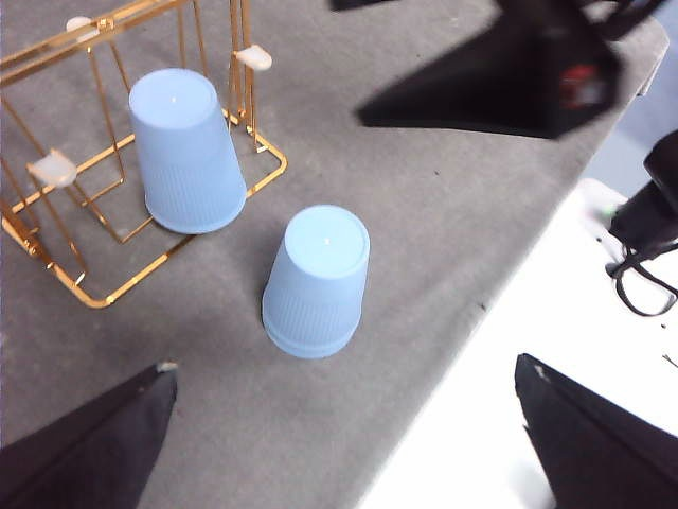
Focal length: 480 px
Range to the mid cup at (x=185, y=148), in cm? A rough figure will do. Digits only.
33
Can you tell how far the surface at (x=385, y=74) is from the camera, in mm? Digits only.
595
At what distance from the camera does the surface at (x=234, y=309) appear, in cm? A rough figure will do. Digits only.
42
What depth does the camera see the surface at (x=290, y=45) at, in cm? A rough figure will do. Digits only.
59
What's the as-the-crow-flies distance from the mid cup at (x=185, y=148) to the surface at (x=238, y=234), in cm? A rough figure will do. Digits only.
14
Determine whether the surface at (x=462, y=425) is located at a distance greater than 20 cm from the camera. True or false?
true
